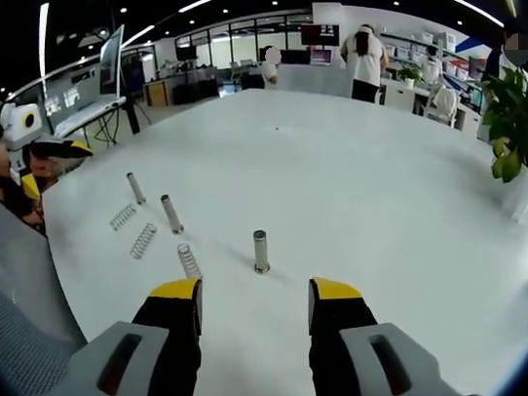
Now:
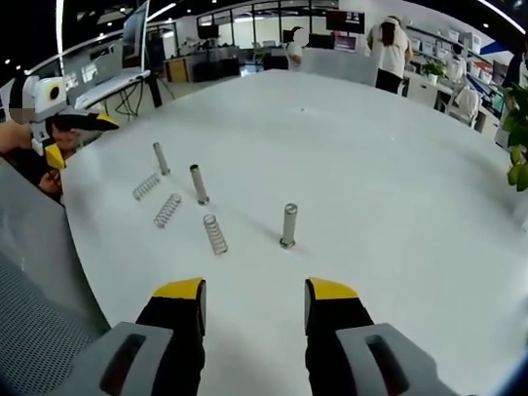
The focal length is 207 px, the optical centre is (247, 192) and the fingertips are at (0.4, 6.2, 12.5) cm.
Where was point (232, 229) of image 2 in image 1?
[206, 258]
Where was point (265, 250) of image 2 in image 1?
[240, 276]
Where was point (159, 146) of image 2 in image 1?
[133, 176]
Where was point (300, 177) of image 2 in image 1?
[274, 199]
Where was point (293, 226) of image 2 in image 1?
[265, 252]
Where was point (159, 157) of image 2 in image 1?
[133, 187]
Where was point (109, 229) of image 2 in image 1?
[89, 260]
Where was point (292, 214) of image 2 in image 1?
[262, 240]
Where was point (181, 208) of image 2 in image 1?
[156, 238]
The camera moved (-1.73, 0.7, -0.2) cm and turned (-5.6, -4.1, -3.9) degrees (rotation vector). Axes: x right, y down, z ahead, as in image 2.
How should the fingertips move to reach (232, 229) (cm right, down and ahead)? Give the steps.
Match in image 1: (206, 258)
Lens distortion: too large to triangulate
Depth by eye: about 24.0 cm
Right of the camera = (x - centre x) * depth / focal length = (232 - 247) * 24.0 / 207 = -1.7 cm
Down from the camera = (y - centre y) * depth / focal length = (229 - 192) * 24.0 / 207 = 4.3 cm
From the fingertips = (right, down, depth) - fingertips = (-1.7, 4.3, 24.0) - (0.4, 6.2, 12.5) = (-2.1, -1.9, 11.5) cm
Between the fingers? no
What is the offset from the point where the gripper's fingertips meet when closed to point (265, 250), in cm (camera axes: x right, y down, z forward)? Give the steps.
Match in image 1: (240, 276)
Lens distortion: too large to triangulate
Depth by eye: about 21.6 cm
Right of the camera = (x - centre x) * depth / focal length = (265 - 247) * 21.6 / 207 = 1.9 cm
Down from the camera = (y - centre y) * depth / focal length = (250 - 192) * 21.6 / 207 = 6.1 cm
From the fingertips = (right, down, depth) - fingertips = (1.9, 6.1, 21.6) - (0.4, 6.2, 12.5) = (1.5, -0.1, 9.1) cm
Between the fingers? no
